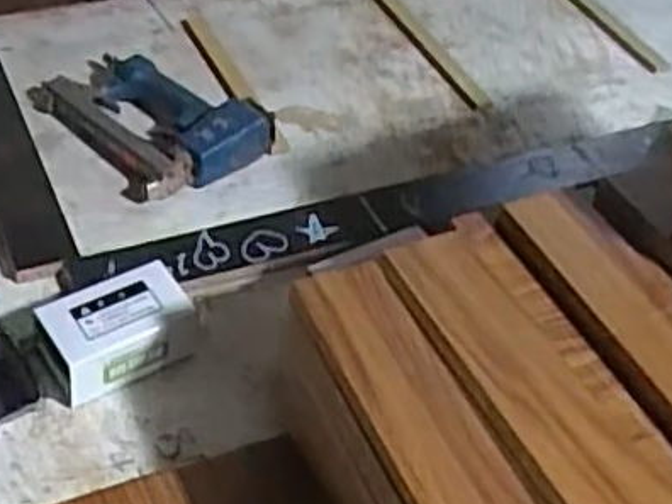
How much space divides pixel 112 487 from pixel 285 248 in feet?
0.895

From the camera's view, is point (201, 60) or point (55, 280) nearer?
point (55, 280)

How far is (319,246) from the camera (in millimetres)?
894

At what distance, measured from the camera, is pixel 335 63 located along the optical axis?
1.087m

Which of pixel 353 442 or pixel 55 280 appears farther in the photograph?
pixel 55 280

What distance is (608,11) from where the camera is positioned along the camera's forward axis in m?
1.293

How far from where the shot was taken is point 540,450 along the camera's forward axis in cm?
61.7

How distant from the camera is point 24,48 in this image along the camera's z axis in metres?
1.035

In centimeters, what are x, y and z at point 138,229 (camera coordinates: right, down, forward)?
(-17.2, -1.9, 87.7)

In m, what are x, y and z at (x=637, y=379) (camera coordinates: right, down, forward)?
(0.179, 0.076, 0.643)

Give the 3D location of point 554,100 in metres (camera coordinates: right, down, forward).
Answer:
(0.232, -0.163, 1.125)

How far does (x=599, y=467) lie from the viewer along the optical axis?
61.2 centimetres

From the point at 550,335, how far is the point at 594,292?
0.138 feet

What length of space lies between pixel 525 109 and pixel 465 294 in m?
0.483

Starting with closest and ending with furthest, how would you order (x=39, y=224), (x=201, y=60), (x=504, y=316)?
(x=504, y=316)
(x=39, y=224)
(x=201, y=60)

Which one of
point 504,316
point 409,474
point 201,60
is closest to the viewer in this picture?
point 409,474

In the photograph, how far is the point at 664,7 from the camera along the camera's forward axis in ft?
4.357

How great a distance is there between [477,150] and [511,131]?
56mm

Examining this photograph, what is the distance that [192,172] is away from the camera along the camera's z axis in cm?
91.2

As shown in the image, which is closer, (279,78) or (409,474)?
(409,474)

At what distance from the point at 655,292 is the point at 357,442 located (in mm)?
228

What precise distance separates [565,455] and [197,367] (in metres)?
0.295

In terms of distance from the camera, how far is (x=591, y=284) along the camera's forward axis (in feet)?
2.254
